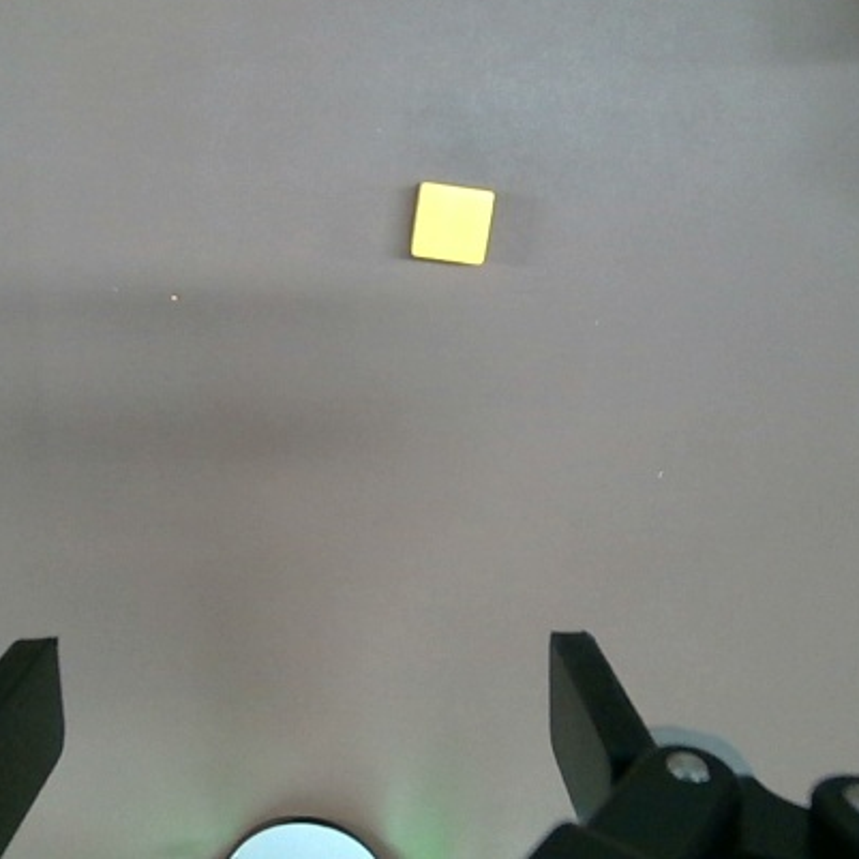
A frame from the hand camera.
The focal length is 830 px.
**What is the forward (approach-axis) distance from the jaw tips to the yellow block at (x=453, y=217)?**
411 millimeters

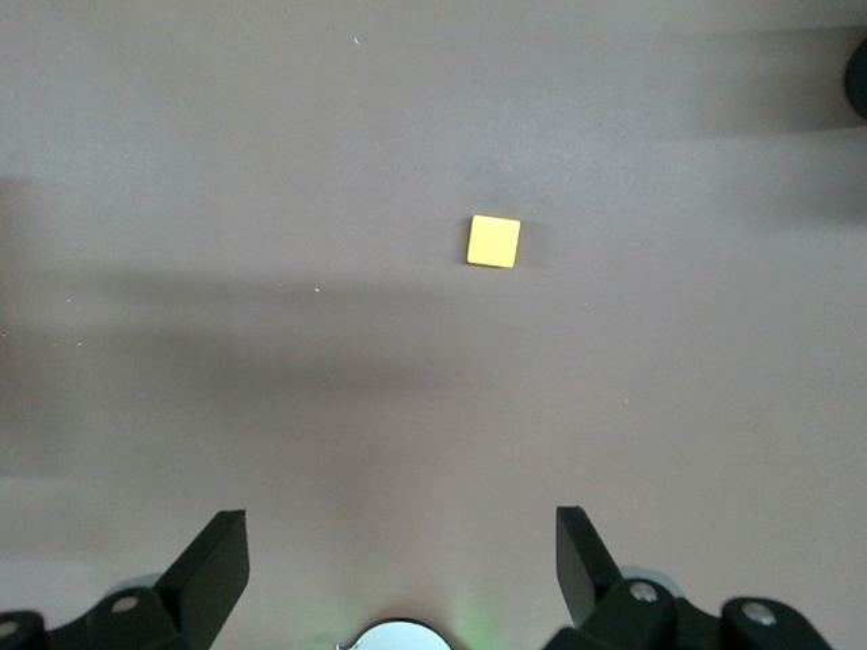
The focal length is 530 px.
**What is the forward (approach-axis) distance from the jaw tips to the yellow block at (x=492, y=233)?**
407 millimeters

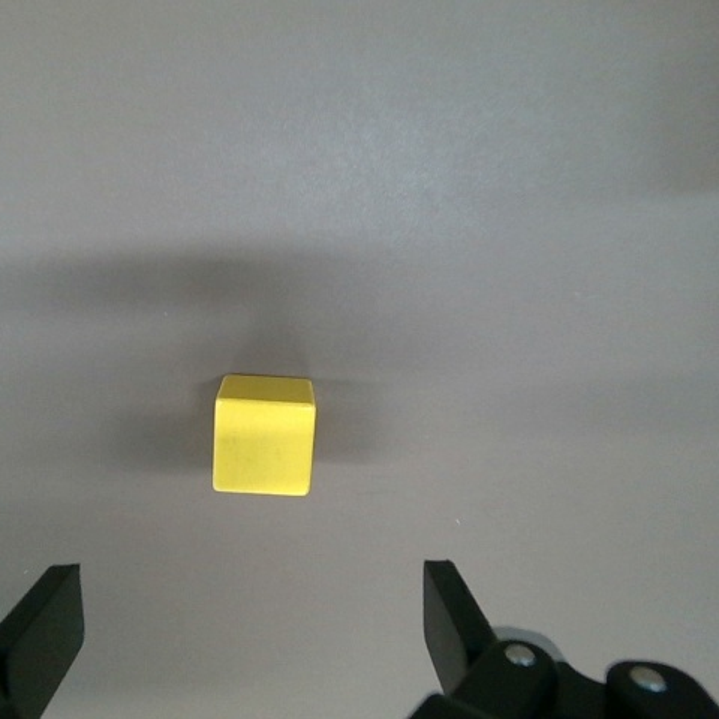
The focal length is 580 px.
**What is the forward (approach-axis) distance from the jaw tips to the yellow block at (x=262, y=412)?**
132 millimeters

